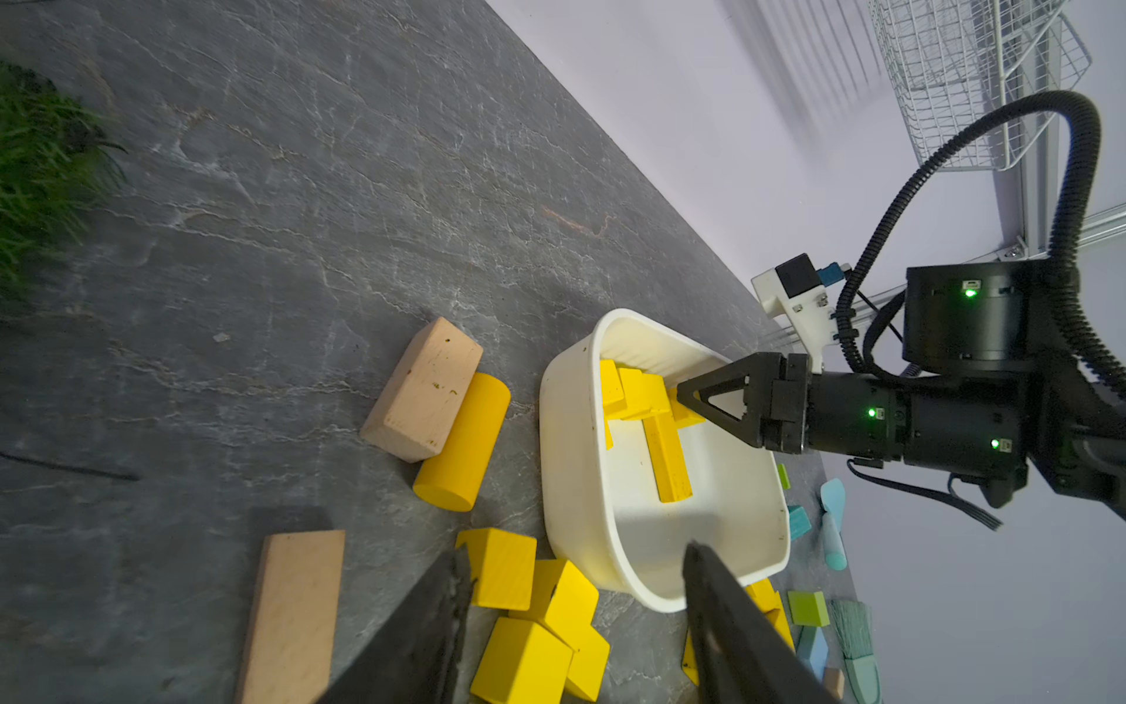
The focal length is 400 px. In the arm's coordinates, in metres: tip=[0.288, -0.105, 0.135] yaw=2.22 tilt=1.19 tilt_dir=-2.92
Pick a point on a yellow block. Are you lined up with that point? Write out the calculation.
Yellow block: at (502, 553)
Spot straight below the gripper: (363, 583)
Gap right in the image ≈ 0.048 m
Gap up in the image ≈ 0.011 m
Image right, in the arm's axes = (cos(yaw), sin(yaw)) = (cos(2.22), sin(2.22)) = (-0.605, 0.797)
Image up, in the arm's axes = (-sin(yaw), cos(yaw)) = (-0.797, -0.605)
Move = gap right × image right + gap up × image up = 0.048 × (-0.605, 0.797) + 0.011 × (-0.797, -0.605) = (-0.038, 0.032) m
Target = tip + move = (0.288, -0.105) + (-0.038, 0.032) = (0.250, -0.073) m
Distance to move = √((-0.038)² + 0.032²) = 0.050 m
Lined up (within 0.02 m)? 0.050 ≥ 0.02, so no
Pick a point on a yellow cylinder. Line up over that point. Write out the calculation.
Yellow cylinder: at (451, 475)
Spot straight below the gripper: (363, 583)
Gap right in the image ≈ 0.017 m
Gap up in the image ≈ 0.040 m
Image right, in the arm's axes = (cos(yaw), sin(yaw)) = (cos(2.22), sin(2.22)) = (-0.605, 0.797)
Image up, in the arm's axes = (-sin(yaw), cos(yaw)) = (-0.797, -0.605)
Move = gap right × image right + gap up × image up = 0.017 × (-0.605, 0.797) + 0.040 × (-0.797, -0.605) = (-0.042, -0.011) m
Target = tip + move = (0.288, -0.105) + (-0.042, -0.011) = (0.246, -0.116) m
Distance to move = √((-0.042)² + (-0.011)²) = 0.043 m
Already lined up (within 0.02 m)? 0.043 ≥ 0.02, so no
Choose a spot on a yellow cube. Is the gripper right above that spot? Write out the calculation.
Yellow cube: at (565, 595)
Spot straight below the gripper: (363, 583)
Gap right in the image ≈ 0.088 m
Gap up in the image ≈ -0.004 m
Image right, in the arm's axes = (cos(yaw), sin(yaw)) = (cos(2.22), sin(2.22)) = (-0.605, 0.797)
Image up, in the arm's axes = (-sin(yaw), cos(yaw)) = (-0.797, -0.605)
Move = gap right × image right + gap up × image up = 0.088 × (-0.605, 0.797) + (-0.004) × (-0.797, -0.605) = (-0.050, 0.073) m
Target = tip + move = (0.288, -0.105) + (-0.050, 0.073) = (0.238, -0.032) m
Distance to move = √((-0.050)² + 0.073²) = 0.088 m
Lined up (within 0.02 m)? 0.088 ≥ 0.02, so no
